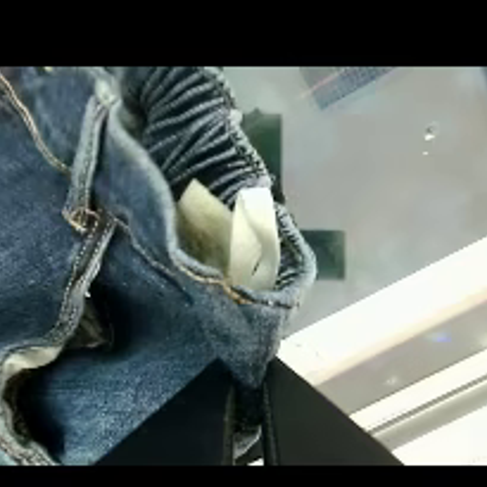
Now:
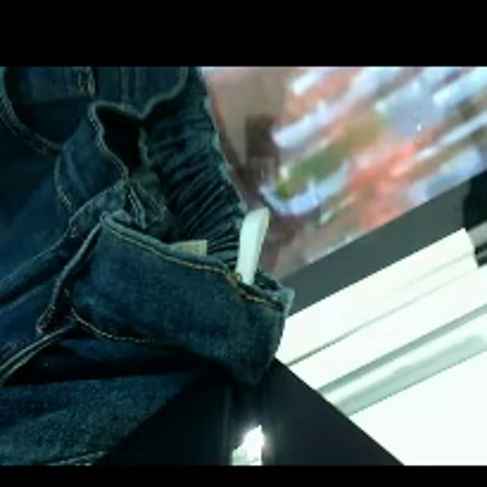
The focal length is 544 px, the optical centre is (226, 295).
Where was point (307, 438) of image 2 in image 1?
on the gripper
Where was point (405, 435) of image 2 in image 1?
out of view
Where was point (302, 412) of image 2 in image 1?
on the gripper
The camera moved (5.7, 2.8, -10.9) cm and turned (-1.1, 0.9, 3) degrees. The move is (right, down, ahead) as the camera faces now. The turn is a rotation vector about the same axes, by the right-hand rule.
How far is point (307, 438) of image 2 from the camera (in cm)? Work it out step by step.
Same point in image 1: it moves with the camera, so can't triangulate
Depth ≈ 10.9 cm
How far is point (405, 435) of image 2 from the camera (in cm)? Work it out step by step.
Same point in image 1: out of view, so can't triangulate
Depth ≈ 38.8 cm
